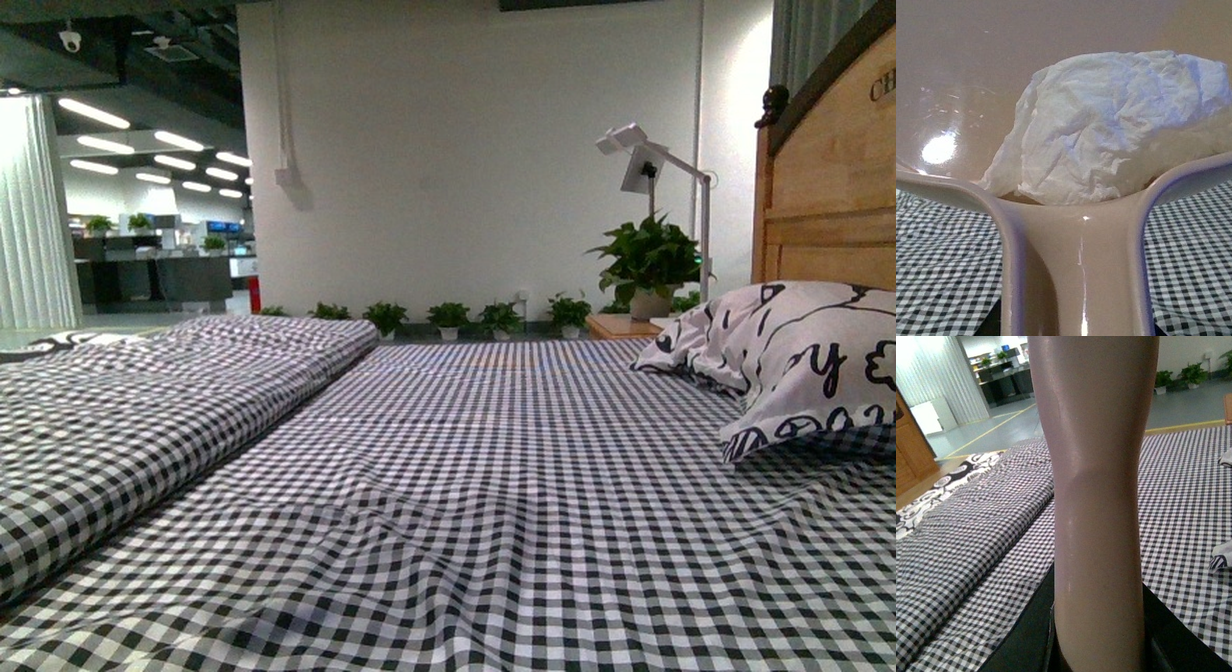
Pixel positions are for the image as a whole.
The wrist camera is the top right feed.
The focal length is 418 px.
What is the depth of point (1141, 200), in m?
0.09
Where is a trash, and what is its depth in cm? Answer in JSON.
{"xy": [1123, 123], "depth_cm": 11.2}
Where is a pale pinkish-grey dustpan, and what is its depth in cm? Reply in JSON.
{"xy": [905, 61], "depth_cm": 19.2}
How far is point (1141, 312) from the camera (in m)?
0.08
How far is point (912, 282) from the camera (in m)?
0.72
